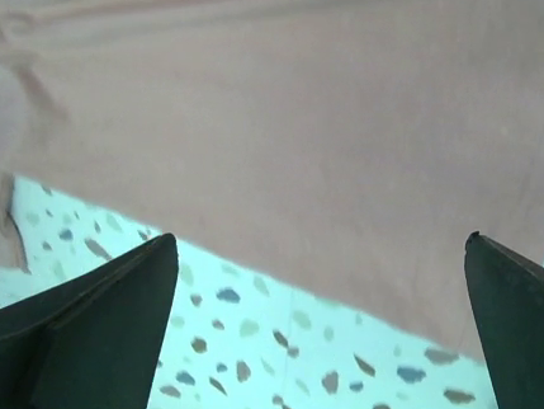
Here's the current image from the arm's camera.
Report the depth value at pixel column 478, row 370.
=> 296mm
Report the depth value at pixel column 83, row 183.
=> 383mm
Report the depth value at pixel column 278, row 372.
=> 371mm
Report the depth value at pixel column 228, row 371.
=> 394mm
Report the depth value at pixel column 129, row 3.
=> 304mm
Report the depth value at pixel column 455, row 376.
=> 305mm
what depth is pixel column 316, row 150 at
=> 287mm
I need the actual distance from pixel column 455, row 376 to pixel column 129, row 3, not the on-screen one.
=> 304mm
